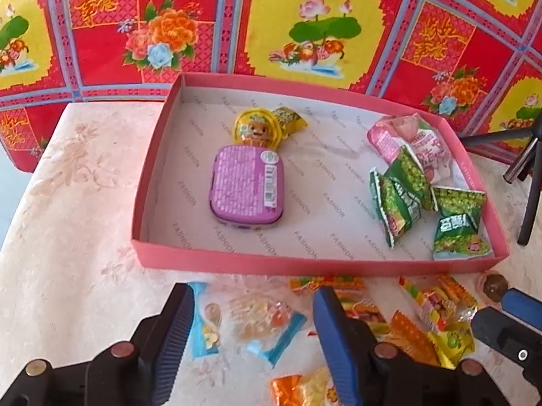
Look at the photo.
> What gripper opening do I need for the purple tin at (246, 191)?
roughly 4.7 centimeters
> Please tell me the depth of the purple tin at (246, 191) as seen from the camera.
roughly 19.2 centimeters
